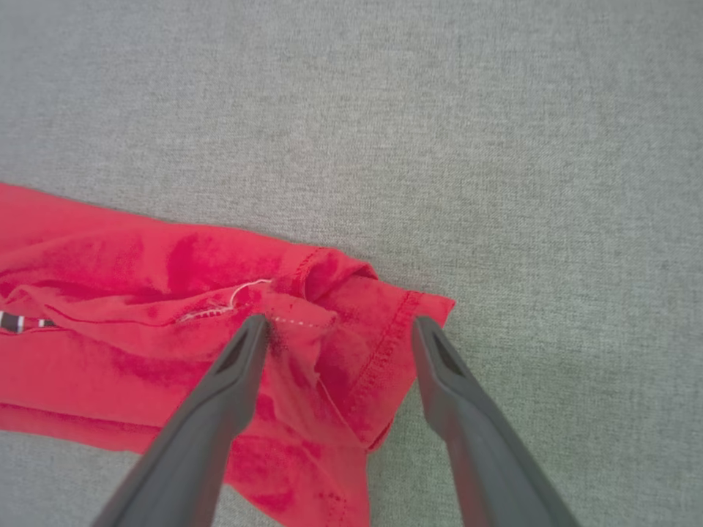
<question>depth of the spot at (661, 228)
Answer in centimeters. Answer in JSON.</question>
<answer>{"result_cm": 14.6}</answer>
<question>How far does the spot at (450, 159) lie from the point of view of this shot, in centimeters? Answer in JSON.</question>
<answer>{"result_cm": 16.1}</answer>
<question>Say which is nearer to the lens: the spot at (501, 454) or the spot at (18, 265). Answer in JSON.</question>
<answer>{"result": "spot at (501, 454)"}</answer>
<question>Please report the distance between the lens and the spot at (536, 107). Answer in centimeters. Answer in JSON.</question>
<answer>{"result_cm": 16.3}</answer>
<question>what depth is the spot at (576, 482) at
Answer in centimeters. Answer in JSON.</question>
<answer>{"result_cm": 13.5}</answer>
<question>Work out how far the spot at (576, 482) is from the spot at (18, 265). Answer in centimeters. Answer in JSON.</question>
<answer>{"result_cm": 25.2}</answer>
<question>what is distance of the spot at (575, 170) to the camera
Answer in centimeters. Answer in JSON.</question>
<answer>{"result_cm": 15.5}</answer>
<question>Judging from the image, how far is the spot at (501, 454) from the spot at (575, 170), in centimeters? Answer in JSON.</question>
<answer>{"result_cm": 13.5}</answer>
